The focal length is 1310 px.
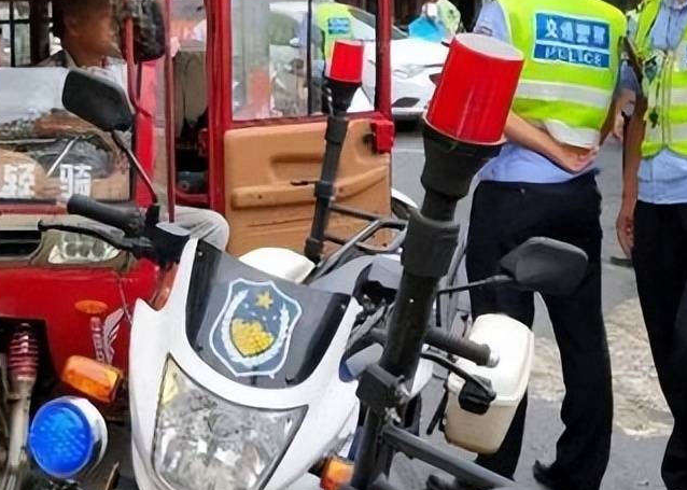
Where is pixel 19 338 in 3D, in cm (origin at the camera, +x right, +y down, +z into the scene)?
(-101, 29, 408)

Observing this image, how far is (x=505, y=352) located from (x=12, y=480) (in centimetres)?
176

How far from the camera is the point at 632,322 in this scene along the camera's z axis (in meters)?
6.71

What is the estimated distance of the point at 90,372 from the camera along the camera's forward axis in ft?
8.87

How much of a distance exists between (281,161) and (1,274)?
171cm

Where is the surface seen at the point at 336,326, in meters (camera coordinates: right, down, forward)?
(-0.01, 0.16, 2.58)

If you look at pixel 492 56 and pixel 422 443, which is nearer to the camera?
pixel 492 56

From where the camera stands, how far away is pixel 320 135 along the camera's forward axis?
5522 mm

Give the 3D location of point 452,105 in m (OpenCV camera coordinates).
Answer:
(0.15, -0.19, 1.75)

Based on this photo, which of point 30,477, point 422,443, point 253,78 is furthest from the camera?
point 253,78

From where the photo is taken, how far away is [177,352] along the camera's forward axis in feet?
8.35

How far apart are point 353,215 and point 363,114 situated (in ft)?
5.20

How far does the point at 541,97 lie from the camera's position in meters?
3.98

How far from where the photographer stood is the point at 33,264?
3.97 m

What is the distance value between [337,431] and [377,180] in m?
3.38

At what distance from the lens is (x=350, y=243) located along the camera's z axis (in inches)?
133

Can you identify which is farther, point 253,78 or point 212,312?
point 253,78

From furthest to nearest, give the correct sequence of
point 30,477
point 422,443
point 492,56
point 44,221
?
1. point 44,221
2. point 30,477
3. point 422,443
4. point 492,56

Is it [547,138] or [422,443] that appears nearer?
[422,443]

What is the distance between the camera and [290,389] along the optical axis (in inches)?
97.6

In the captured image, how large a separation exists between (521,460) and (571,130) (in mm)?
1351

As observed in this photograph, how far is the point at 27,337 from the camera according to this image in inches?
160

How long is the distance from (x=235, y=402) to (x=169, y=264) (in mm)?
515
